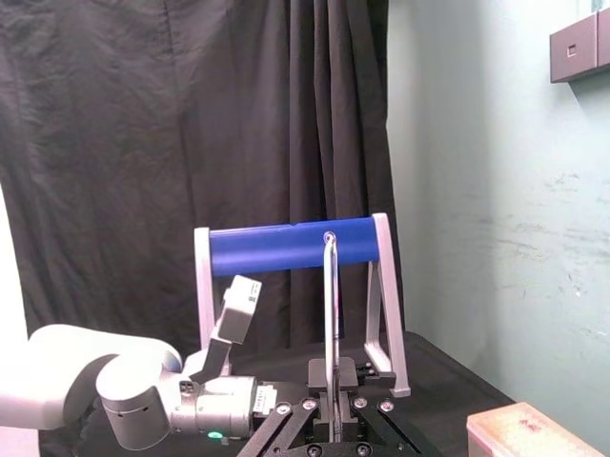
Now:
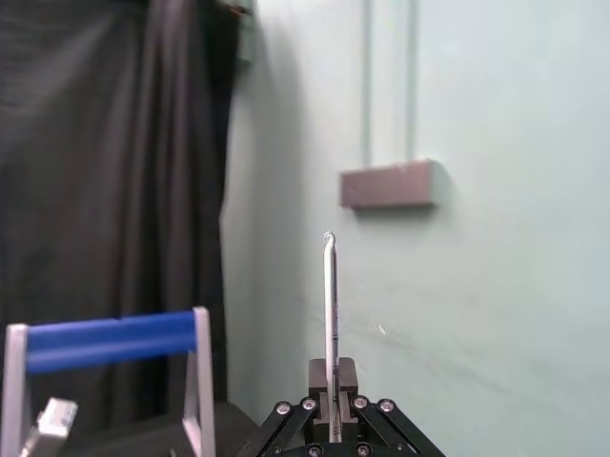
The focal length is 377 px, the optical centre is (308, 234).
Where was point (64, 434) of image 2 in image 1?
[253, 310]
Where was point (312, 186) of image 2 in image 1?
[499, 73]
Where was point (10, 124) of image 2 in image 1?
[182, 71]
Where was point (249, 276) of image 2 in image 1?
[417, 204]
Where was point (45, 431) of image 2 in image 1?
[231, 306]
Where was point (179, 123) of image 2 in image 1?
[333, 25]
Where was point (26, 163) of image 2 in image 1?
[198, 106]
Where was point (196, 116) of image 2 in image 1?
[351, 14]
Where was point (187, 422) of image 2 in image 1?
[369, 345]
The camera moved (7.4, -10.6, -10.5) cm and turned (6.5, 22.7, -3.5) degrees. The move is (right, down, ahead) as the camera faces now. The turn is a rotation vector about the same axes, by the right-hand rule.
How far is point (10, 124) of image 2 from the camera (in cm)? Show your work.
In image 1: (182, 71)
Lens distortion: small
Without the rotation = (182, 71) rotated by (-6.5, -22.7, 3.5) degrees = (3, 74)
Shift in y = 74 - 124 = -50 px
Pixels from centre = 74 - 234 = -160 px
Depth = (focal length * move down - pixels from centre * move ahead) / shift = (377 * (-10.6) - (-160) * (-10.5)) / (-50) = (-3996.2 - 1680) / (-50) = -5676.2 / (-50) = 113.5 cm
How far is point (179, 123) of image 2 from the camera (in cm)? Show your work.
In image 1: (333, 25)
Lens distortion: small
Without the rotation = (333, 25) rotated by (-6.5, -22.7, 3.5) degrees = (193, 67)
Shift in y = 67 - 123 = -56 px
Pixels from centre = 67 - 234 = -167 px
Depth = (focal length * move down - pixels from centre * move ahead) / shift = (377 * (-10.6) - (-167) * (-10.5)) / (-56) = (-3996.2 - 1753.5) / (-56) = -5749.7 / (-56) = 102.7 cm
